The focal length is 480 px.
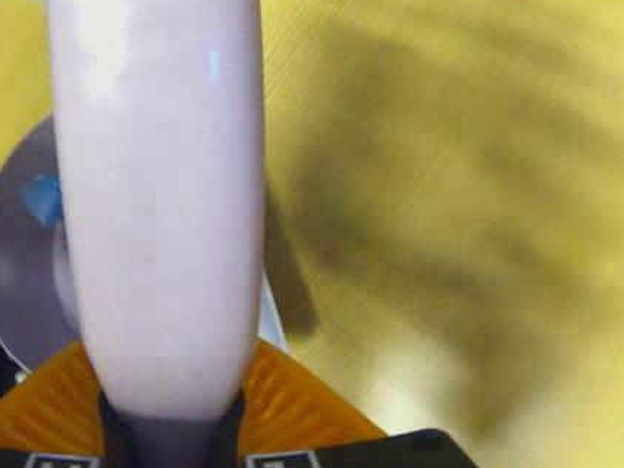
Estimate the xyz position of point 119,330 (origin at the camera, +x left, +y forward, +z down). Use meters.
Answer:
(0.037, 0.089, 0.024)

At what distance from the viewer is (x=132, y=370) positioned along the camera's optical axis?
0.307ft

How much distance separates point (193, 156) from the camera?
80 mm

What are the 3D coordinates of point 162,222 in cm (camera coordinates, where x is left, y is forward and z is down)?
(2.7, 8.2, -0.2)

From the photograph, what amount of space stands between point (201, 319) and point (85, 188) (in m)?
0.037

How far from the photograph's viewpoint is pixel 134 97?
0.240ft

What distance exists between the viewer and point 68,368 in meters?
0.104

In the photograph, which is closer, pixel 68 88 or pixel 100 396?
pixel 68 88

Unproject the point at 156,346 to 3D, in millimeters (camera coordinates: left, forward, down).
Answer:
(30, 91, 27)

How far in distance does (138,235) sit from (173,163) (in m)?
0.017

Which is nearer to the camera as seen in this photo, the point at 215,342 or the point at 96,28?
the point at 96,28

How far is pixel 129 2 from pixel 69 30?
0.012 m

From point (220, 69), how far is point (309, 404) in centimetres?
8.7

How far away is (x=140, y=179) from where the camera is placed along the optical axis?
0.079 metres

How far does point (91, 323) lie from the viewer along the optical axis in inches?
3.53

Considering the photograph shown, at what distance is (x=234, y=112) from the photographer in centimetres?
8.0

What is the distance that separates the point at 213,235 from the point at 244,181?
0.042 feet

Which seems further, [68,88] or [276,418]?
[276,418]

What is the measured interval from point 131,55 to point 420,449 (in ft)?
0.330

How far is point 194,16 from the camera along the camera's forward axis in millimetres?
70

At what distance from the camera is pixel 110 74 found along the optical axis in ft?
0.232
